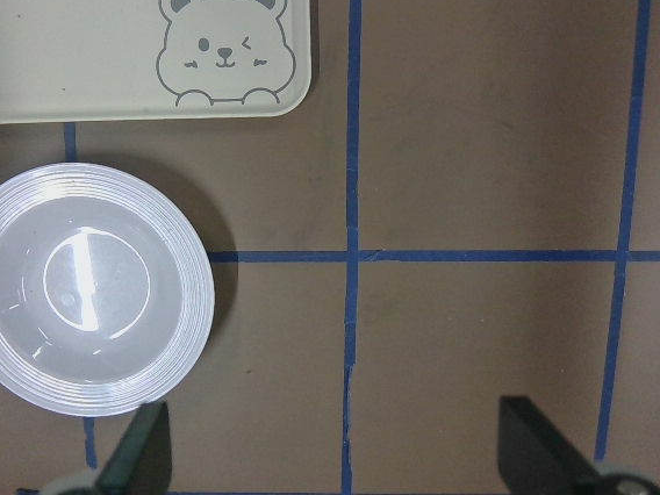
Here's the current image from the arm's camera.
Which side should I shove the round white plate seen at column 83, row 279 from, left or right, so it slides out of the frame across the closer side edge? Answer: Right.
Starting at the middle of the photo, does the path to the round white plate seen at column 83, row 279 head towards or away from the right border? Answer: Away from.
